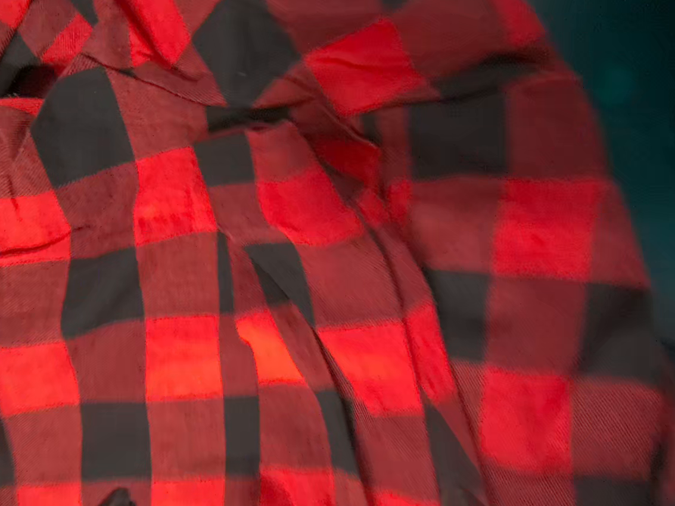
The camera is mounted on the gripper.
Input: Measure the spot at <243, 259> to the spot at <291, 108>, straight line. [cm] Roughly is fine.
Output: Just about 7cm.
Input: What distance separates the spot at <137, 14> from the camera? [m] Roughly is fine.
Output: 0.18m, roughly.
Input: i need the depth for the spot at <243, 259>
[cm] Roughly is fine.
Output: The camera is 20cm from the spot at <243, 259>.
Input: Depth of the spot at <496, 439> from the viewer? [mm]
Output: Somewhere near 197mm.
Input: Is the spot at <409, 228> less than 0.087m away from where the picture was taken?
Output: no
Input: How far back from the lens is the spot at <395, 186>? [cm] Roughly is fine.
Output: Close to 20cm.
